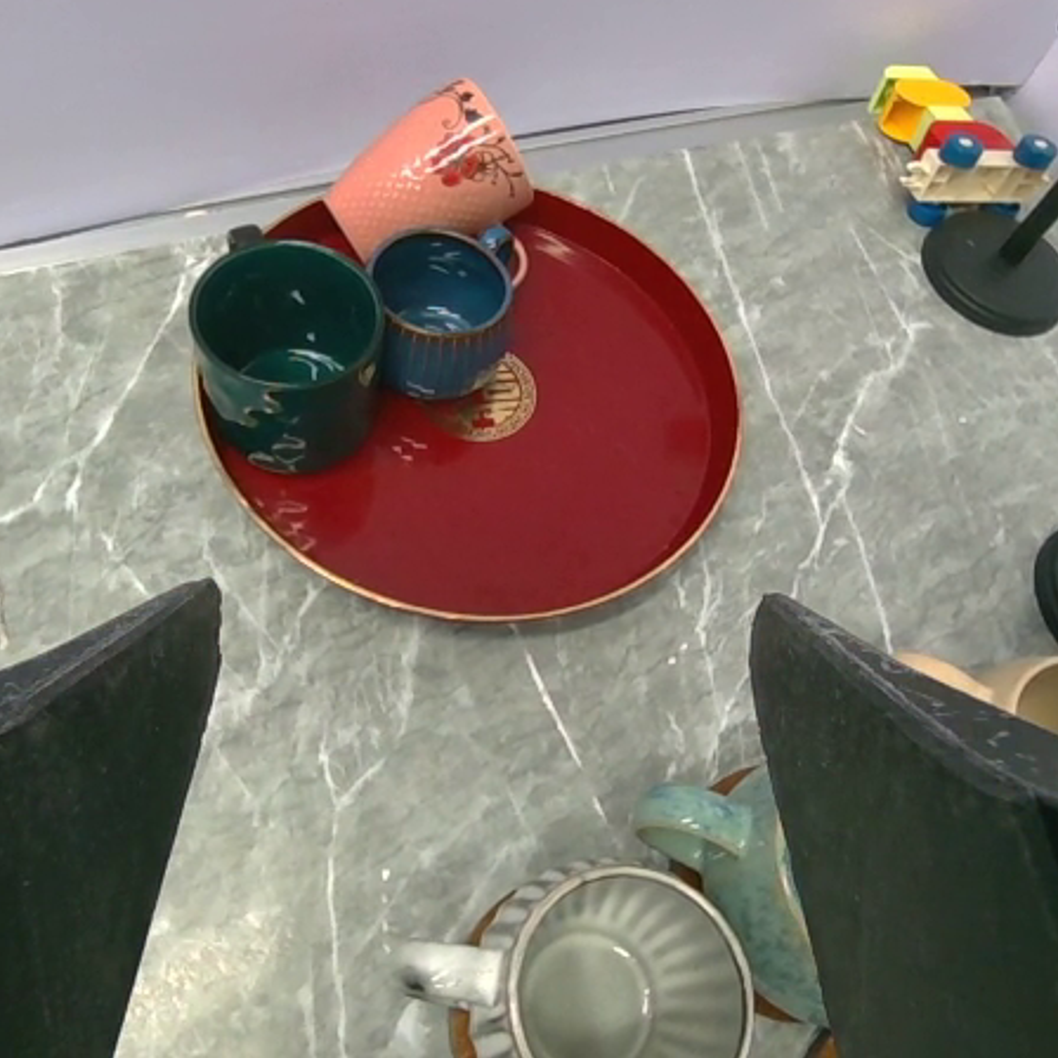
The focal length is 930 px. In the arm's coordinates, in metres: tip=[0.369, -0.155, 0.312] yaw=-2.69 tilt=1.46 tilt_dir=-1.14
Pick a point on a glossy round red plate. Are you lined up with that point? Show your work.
Glossy round red plate: at (527, 499)
Spot straight below the gripper: (386, 909)
Gap right in the image ≈ 0.057 m
Gap up in the image ≈ 0.206 m
Image right, in the arm's axes = (cos(yaw), sin(yaw)) = (cos(-2.69), sin(-2.69)) = (-0.900, -0.436)
Image up, in the arm's axes = (-sin(yaw), cos(yaw)) = (0.436, -0.900)
Move = gap right × image right + gap up × image up = 0.057 × (-0.900, -0.436) + 0.206 × (0.436, -0.900) = (0.039, -0.210) m
Target = tip + move = (0.369, -0.155) + (0.039, -0.210) = (0.408, -0.365) m
Length of the move = √(0.039² + (-0.210)²) = 0.214 m
Lined up (within 0.02 m)? 0.214 ≥ 0.02, so no
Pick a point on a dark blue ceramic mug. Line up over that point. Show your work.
Dark blue ceramic mug: at (442, 279)
Spot straight below the gripper: (386, 909)
Gap right in the image ≈ -0.002 m
Gap up in the image ≈ 0.313 m
Image right, in the arm's axes = (cos(yaw), sin(yaw)) = (cos(-2.69), sin(-2.69)) = (-0.900, -0.436)
Image up, in the arm's axes = (-sin(yaw), cos(yaw)) = (0.436, -0.900)
Move = gap right × image right + gap up × image up = -0.002 × (-0.900, -0.436) + 0.313 × (0.436, -0.900) = (0.138, -0.281) m
Target = tip + move = (0.369, -0.155) + (0.138, -0.281) = (0.507, -0.436) m
Length of the move = √(0.138² + (-0.281)²) = 0.313 m
Lined up before the move (within 0.02 m)? 0.313 ≥ 0.02, so no
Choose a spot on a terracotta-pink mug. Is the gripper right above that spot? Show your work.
Terracotta-pink mug: at (442, 168)
Spot straight below the gripper: (386, 909)
Gap right in the image ≈ -0.009 m, ignoring height (the point only appears right of the landing spot because of the viewpoint)
Gap up in the image ≈ 0.358 m
Image right, in the arm's axes = (cos(yaw), sin(yaw)) = (cos(-2.69), sin(-2.69)) = (-0.900, -0.436)
Image up, in the arm's axes = (-sin(yaw), cos(yaw)) = (0.436, -0.900)
Move = gap right × image right + gap up × image up = -0.009 × (-0.900, -0.436) + 0.358 × (0.436, -0.900) = (0.164, -0.318) m
Target = tip + move = (0.369, -0.155) + (0.164, -0.318) = (0.533, -0.473) m
Length of the move = √(0.164² + (-0.318)²) = 0.358 m
Lined up (within 0.02 m)? 0.358 ≥ 0.02, so no
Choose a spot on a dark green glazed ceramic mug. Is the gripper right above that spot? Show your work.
Dark green glazed ceramic mug: at (284, 315)
Spot straight below the gripper: (386, 909)
Gap right in the image ≈ -0.081 m
Gap up in the image ≈ 0.271 m
Image right, in the arm's axes = (cos(yaw), sin(yaw)) = (cos(-2.69), sin(-2.69)) = (-0.900, -0.436)
Image up, in the arm's axes = (-sin(yaw), cos(yaw)) = (0.436, -0.900)
Move = gap right × image right + gap up × image up = -0.081 × (-0.900, -0.436) + 0.271 × (0.436, -0.900) = (0.191, -0.209) m
Target = tip + move = (0.369, -0.155) + (0.191, -0.209) = (0.560, -0.364) m
Length of the move = √(0.191² + (-0.209)²) = 0.283 m
Lined up (within 0.02 m)? 0.283 ≥ 0.02, so no
